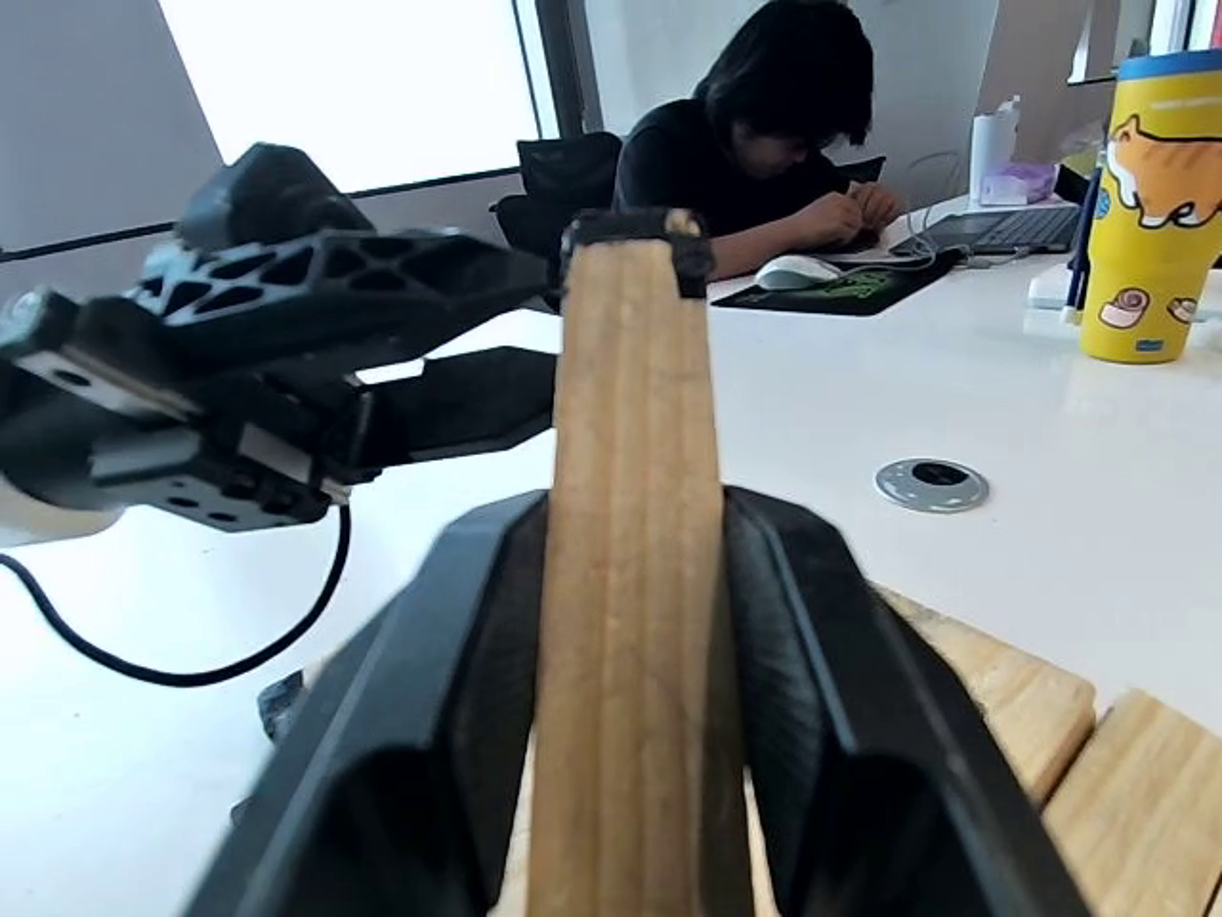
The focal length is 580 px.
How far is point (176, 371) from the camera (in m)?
0.116
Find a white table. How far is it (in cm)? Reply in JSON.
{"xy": [155, 801], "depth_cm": 22.0}
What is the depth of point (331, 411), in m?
0.154
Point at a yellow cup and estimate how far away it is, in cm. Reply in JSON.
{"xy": [1146, 184], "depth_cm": 39.3}
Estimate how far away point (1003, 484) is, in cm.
33.0
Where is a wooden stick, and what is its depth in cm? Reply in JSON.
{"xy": [631, 631], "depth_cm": 8.2}
